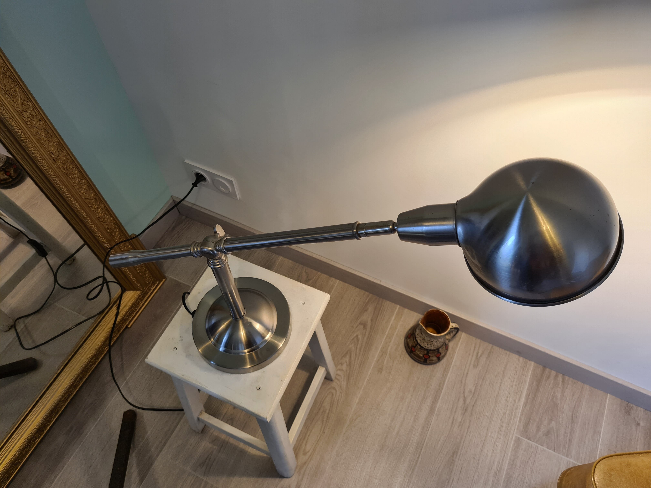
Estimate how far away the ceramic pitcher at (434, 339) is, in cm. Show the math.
Endpoints: (448, 316), (411, 357)
Actual size ≈ 14.9 cm
Size in the image = √((448 - 411)² + (357 - 316)²) = 55 px
Focal length ≈ 490 px
Distance from the camera = focal length × actual size / size in the image = 490 × 14.9 / 55 = 132.7 cm
